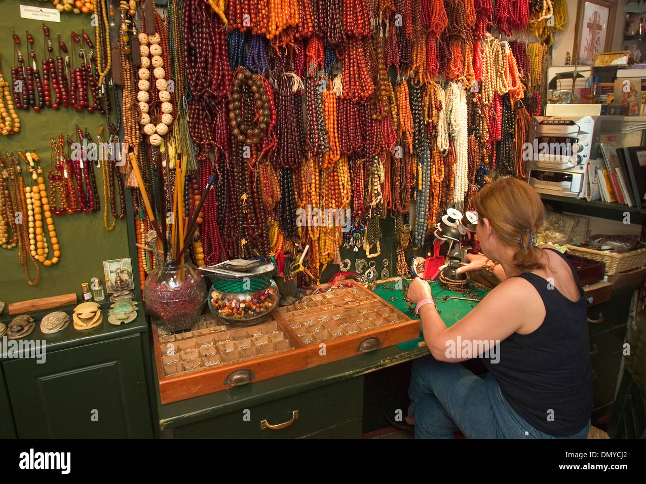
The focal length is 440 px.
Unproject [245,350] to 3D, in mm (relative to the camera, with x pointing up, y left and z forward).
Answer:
(-442, 317, 1810)

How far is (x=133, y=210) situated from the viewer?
198cm

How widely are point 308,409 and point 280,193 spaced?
1041mm

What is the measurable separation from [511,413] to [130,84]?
2.03m

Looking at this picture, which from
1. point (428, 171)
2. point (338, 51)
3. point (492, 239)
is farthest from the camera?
point (428, 171)

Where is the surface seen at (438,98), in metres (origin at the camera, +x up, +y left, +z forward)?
(0.83, -0.67, 2.56)

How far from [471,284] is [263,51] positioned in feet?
5.58

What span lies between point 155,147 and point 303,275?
1014 millimetres

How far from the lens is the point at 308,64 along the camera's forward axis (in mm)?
2176

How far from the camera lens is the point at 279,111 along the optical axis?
2.12 m

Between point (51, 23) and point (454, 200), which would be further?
point (454, 200)

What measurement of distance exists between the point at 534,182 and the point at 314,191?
5.52 ft

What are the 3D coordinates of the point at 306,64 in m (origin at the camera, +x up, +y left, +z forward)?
(0.87, 0.08, 2.18)

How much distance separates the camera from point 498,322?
158 cm

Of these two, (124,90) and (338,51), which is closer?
(124,90)

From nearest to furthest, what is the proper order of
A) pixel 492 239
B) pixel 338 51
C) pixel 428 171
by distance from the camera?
pixel 492 239
pixel 338 51
pixel 428 171

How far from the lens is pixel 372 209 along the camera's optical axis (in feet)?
8.47

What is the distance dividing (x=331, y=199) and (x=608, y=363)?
81.8 inches

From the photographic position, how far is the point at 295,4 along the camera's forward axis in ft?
6.55

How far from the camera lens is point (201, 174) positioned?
209 centimetres

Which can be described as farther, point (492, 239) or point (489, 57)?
point (489, 57)

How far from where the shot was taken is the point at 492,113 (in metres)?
2.81
